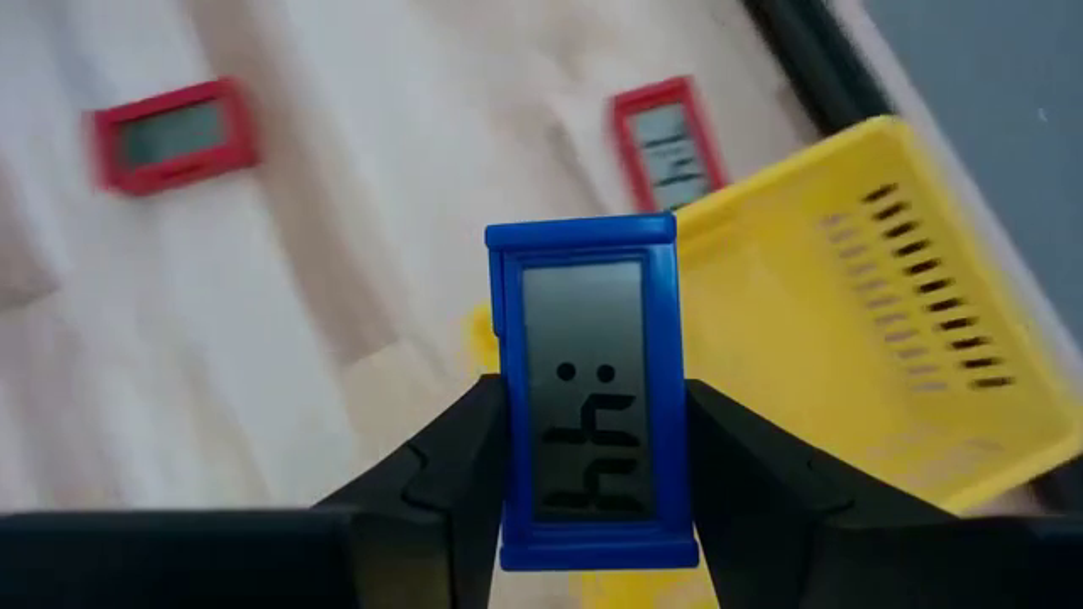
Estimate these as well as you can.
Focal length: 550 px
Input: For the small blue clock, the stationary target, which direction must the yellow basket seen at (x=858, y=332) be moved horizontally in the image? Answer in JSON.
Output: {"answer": "left"}
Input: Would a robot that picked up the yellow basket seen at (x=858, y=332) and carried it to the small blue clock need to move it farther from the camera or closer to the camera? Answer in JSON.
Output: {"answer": "closer"}
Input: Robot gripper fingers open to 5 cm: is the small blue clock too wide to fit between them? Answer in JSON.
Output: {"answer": false}
